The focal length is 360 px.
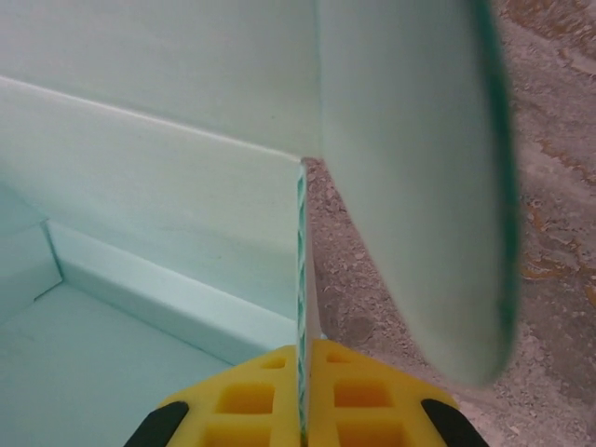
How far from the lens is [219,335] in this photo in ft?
0.561

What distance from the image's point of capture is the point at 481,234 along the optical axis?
6.21 inches

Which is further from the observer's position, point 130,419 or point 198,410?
point 130,419

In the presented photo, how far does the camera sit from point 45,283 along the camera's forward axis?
0.194 metres

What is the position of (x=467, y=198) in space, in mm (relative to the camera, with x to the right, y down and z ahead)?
(73, -11, 157)

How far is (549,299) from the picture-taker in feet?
0.484

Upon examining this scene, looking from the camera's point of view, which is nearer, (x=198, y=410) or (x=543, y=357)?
(x=198, y=410)

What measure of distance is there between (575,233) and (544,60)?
3.33 inches

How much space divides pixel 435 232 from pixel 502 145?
0.056m

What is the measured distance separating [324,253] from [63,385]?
0.454 feet

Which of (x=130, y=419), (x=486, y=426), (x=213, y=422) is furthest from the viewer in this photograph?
(x=130, y=419)

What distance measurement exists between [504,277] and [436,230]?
36 mm

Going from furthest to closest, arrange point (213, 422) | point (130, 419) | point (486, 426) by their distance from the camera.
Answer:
point (130, 419) → point (486, 426) → point (213, 422)

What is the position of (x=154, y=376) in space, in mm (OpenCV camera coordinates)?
(-69, 73, 171)

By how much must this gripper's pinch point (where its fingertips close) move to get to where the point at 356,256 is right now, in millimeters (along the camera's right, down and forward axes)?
(25, -20, 75)

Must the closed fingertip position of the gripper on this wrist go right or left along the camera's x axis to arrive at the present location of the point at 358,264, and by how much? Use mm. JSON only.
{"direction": "right", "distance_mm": 26}

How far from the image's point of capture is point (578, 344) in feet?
0.466

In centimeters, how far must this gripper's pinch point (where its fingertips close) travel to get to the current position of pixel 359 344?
7.2

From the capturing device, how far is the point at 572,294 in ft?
0.480

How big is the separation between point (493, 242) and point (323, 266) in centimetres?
7.5

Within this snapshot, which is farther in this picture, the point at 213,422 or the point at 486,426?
the point at 486,426

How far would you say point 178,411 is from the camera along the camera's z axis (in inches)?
2.40

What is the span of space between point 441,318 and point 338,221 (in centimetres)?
6.2

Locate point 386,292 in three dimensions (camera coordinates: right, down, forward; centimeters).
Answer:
(3.9, 3.1, 16.2)

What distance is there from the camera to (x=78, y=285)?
7.71 inches

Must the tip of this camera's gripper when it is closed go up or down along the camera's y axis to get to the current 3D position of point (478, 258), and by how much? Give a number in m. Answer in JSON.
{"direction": "up", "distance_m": 0.021}

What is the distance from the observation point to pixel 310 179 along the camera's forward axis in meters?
0.182
